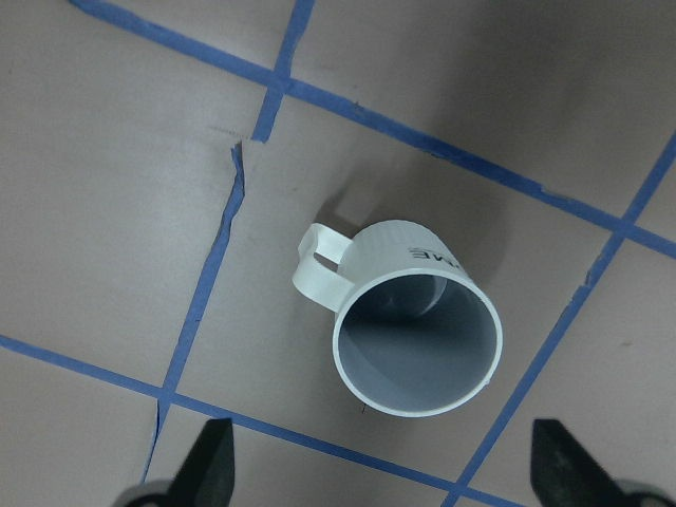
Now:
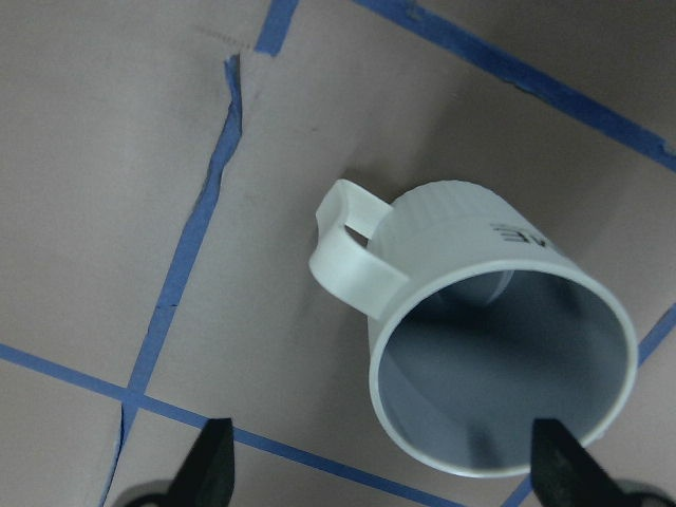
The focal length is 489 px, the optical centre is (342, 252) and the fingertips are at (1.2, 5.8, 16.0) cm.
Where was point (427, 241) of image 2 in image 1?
[370, 257]
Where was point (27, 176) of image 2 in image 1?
[93, 232]
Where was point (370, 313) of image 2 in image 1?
[332, 308]
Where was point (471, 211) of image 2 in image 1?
[399, 240]
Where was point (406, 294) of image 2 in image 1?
[351, 293]
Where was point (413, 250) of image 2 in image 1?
[361, 263]
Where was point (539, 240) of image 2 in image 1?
[438, 256]
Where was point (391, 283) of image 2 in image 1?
[343, 288]
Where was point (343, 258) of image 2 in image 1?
[313, 274]
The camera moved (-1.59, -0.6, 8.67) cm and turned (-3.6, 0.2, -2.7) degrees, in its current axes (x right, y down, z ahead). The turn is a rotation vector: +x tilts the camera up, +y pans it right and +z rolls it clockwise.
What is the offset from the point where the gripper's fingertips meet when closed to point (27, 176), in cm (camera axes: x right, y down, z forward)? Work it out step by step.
In image 1: (93, 232)
Lens distortion: small
Corrected for the turn = (93, 232) rotated by (3.6, -0.2, 2.7) degrees = (91, 189)
Parallax in x = 91 - 27 = 64 px
Pixels from centre = 91 - 342 = -251 px
Depth = (focal length * move right - pixels from centre * move ahead) / parallax = (489 * (-1.59) - (-251) * 8.67) / 64 = (-777.51 - (-2176.17)) / 64 = 1398.66 / 64 = 21.9 cm
Right of the camera = (x - centre x) * depth / focal length = (27 - 342) * 21.9 / 489 = -14.1 cm
Down from the camera = (y - centre y) * depth / focal length = (176 - 252) * 21.9 / 489 = -3.4 cm
Offset = (right, down, depth) - fingertips = (-14.1, -3.4, 21.9) - (1.2, 5.8, 16.0) = (-15.3, -9.2, 5.9) cm
Between the fingers? no
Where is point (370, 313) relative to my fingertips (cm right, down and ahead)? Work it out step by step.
In image 1: (332, 308)
Lens distortion: small
Corrected for the turn = (332, 308) rotated by (3.6, -0.2, 2.7) degrees = (328, 276)
Parallax in x = 328 - 370 = -42 px
Pixels from centre = 328 - 342 = -14 px
Depth = (focal length * move right - pixels from centre * move ahead) / parallax = (489 * (-1.59) - (-14) * 8.67) / (-42) = (-777.51 - (-121.38)) / (-42) = -656.13 / (-42) = 15.6 cm
Right of the camera = (x - centre x) * depth / focal length = (370 - 342) * 15.6 / 489 = 0.9 cm
Down from the camera = (y - centre y) * depth / focal length = (313 - 252) * 15.6 / 489 = 1.9 cm
Offset = (right, down, depth) - fingertips = (0.9, 1.9, 15.6) - (1.2, 5.8, 16.0) = (-0.3, -3.9, -0.4) cm
Between the fingers? no
